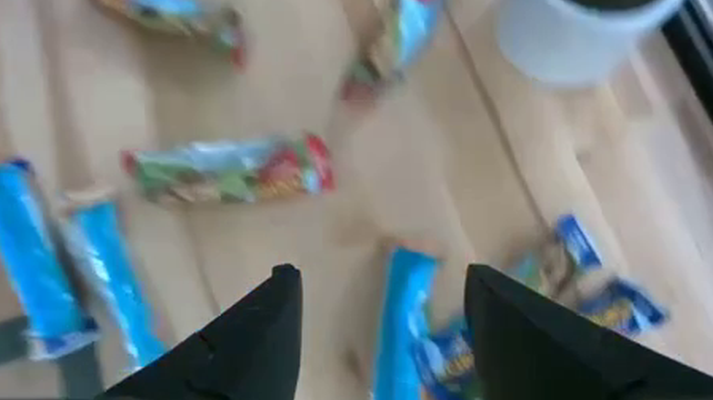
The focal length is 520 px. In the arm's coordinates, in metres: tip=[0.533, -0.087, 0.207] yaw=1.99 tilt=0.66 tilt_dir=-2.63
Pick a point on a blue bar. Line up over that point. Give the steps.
Blue bar: pixel (396, 359)
Going straight down, the gripper lands at: (384, 338)
Error right in the picture ~ 0.006 m
Error up in the picture ~ -0.011 m
Picture right, in the arm's axes = (cos(yaw), sin(yaw)) = (cos(1.99), sin(1.99)) = (-0.407, 0.913)
Picture up, in the arm's axes = (-sin(yaw), cos(yaw)) = (-0.913, -0.407)
Move = error right * picture right + error up * picture up = 0.006 * (-0.407, 0.913) + (-0.011) * (-0.913, -0.407) = (0.008, 0.010) m
Goal = tip + move = (0.533, -0.087) + (0.008, 0.010) = (0.541, -0.077) m
Distance to move = sqrt(0.008**2 + 0.010**2) = 0.013 m
Lined up to begin with (within 0.02 m)? 0.013 < 0.02, so yes
